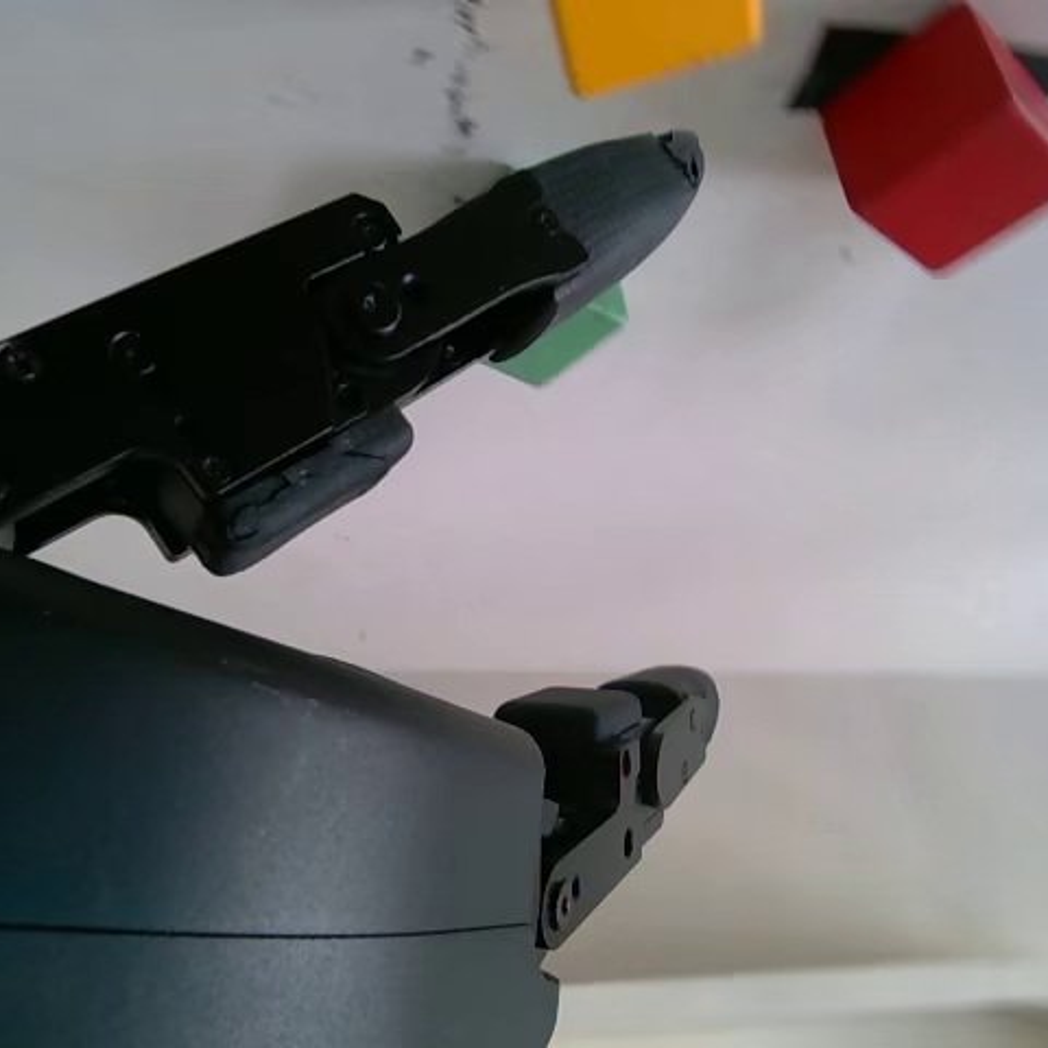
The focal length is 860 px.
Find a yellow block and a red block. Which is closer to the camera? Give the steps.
Yellow block: at (649, 33), depth ≈ 20.1 cm
Red block: at (955, 129), depth ≈ 23.2 cm
Depths: 20.1 < 23.2
Answer: yellow block
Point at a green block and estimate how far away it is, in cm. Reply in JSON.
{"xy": [557, 356], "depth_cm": 30.2}
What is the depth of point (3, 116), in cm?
26.3
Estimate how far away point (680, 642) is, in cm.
71.6
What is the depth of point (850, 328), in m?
0.374
